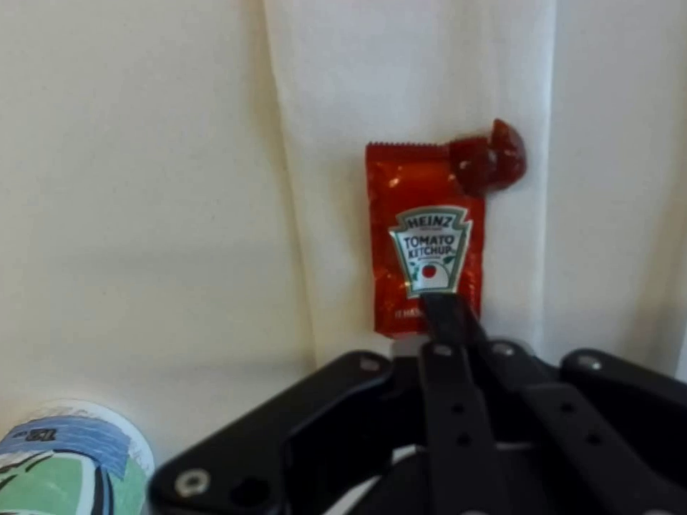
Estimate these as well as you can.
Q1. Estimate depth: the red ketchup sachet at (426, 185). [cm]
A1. 16.4 centimetres.

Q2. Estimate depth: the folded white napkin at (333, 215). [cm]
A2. 17.6 centimetres.

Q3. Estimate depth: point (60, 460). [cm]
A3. 18.2 centimetres.

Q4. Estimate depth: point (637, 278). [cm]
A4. 17.6 centimetres.

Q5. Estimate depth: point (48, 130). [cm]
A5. 17.3 centimetres.

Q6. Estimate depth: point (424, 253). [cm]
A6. 17.5 centimetres.

